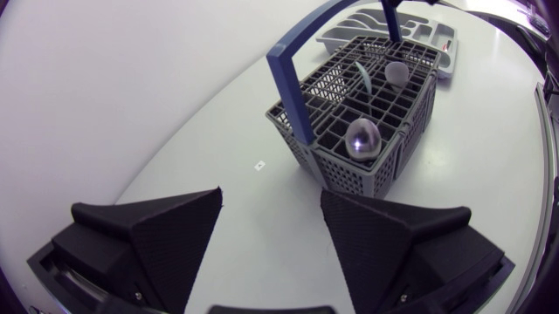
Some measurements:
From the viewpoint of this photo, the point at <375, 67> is 0.21 m away.
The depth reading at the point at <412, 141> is 0.20 m.
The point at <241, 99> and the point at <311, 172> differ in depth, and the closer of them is the point at <311, 172>.
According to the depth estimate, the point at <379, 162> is 0.14 m from the camera.
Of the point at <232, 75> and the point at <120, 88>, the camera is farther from the point at <232, 75>.
